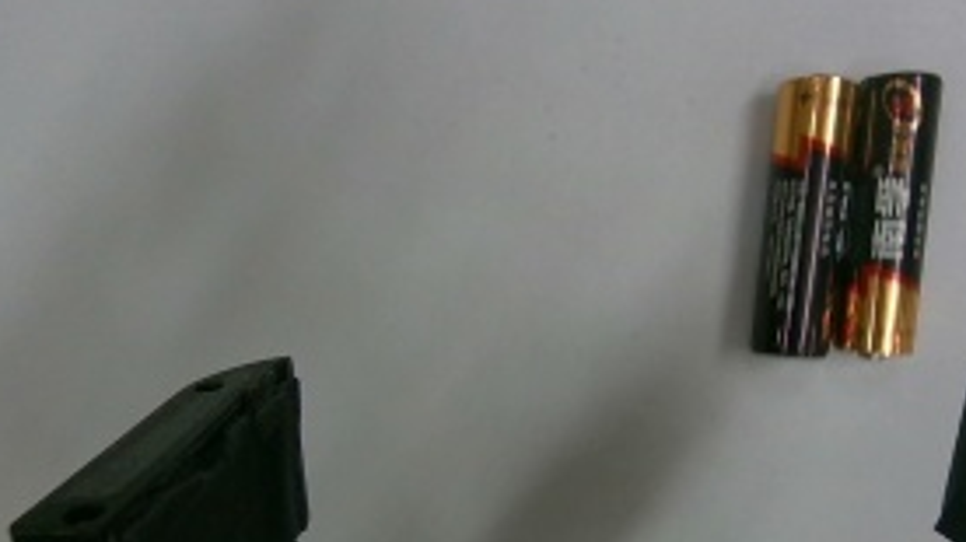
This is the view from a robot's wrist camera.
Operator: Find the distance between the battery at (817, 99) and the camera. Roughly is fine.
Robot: 13 centimeters
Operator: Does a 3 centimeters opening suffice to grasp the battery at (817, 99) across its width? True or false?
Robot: true
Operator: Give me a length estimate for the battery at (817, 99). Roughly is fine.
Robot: 5 centimeters
